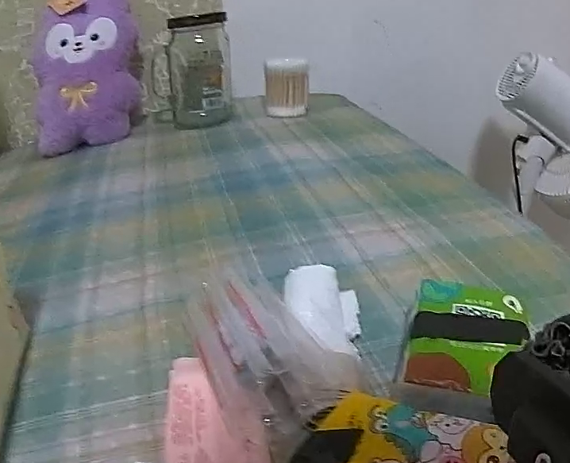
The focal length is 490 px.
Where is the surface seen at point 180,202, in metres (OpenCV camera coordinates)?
(-0.083, -0.024, 0.384)

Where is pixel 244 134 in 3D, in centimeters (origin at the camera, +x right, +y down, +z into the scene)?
(-4.6, -10.9, 54.2)

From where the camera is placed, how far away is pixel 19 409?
197 millimetres

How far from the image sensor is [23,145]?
0.638 m

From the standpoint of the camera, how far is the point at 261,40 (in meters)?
0.674

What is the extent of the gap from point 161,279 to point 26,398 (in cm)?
10.9

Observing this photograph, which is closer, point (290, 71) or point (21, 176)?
point (21, 176)

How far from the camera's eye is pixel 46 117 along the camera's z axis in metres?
0.546

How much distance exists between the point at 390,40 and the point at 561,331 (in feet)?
2.182

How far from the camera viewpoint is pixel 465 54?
2.449ft

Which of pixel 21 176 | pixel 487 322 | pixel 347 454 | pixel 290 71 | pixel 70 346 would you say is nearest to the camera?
pixel 347 454

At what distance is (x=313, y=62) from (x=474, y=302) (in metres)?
0.579

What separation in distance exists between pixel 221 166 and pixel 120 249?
0.517ft

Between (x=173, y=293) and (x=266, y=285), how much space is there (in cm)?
5.3

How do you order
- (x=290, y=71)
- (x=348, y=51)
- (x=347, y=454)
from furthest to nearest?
(x=348, y=51) > (x=290, y=71) > (x=347, y=454)

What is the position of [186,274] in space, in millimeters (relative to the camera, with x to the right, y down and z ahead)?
(-59, 24, 289)

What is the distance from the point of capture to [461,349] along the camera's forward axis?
18.1 cm

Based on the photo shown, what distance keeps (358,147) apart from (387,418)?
370 mm

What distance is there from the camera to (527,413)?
3.13 inches

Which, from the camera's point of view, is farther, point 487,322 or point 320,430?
point 487,322

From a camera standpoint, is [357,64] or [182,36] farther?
[357,64]

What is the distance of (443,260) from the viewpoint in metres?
0.284

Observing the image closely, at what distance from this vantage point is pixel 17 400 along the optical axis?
0.664ft
